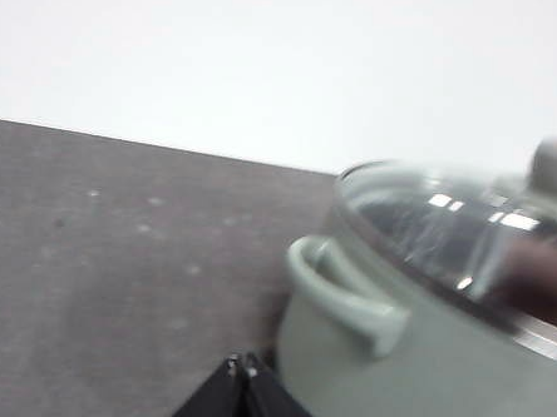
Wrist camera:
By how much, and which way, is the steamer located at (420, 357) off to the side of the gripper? That's 79mm to the right.
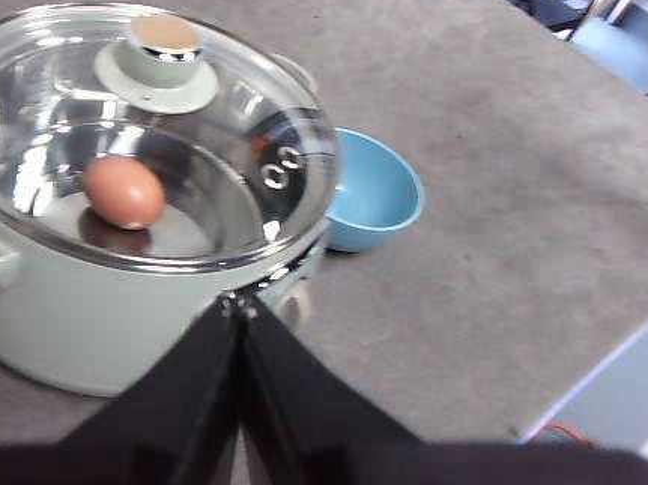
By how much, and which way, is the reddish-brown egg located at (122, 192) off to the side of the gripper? That's 73mm to the left.
